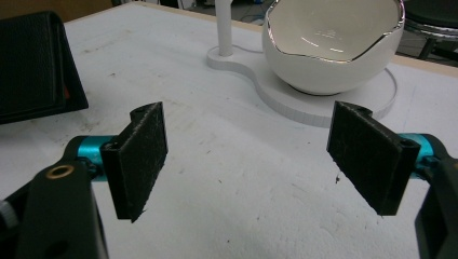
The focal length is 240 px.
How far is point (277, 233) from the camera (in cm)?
17.0
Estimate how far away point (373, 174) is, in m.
0.085
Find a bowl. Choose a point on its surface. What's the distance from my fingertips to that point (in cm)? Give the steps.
Where the fingertips would meet: at (247, 142), depth: about 11.2 cm
Bowl: at (334, 43), depth: about 28.5 cm
Forward = object depth - fingertip depth = 28.5 - 11.2 = 17.3 cm
Right of the fingertips: about 12.0 cm
Down from the fingertips: about -11.1 cm
Distance = sqrt(forward^2 + right^2 + down^2) = sqrt(17.3^2 + 12.0^2 + (-11.1)^2) = 23.8 cm
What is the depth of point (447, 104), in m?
0.263
